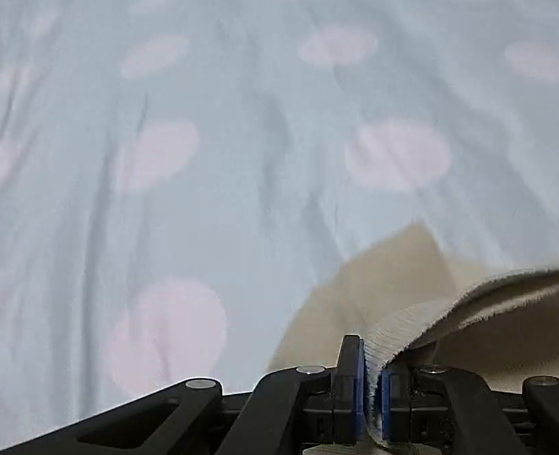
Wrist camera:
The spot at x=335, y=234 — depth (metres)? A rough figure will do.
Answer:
0.30 m
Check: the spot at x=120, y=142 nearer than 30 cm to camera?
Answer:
no
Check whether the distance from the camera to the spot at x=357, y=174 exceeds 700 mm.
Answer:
no
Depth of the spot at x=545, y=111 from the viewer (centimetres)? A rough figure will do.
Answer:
34 cm
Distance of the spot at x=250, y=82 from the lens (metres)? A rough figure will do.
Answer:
0.41 m
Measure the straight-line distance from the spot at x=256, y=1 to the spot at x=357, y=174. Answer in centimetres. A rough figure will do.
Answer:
29 cm
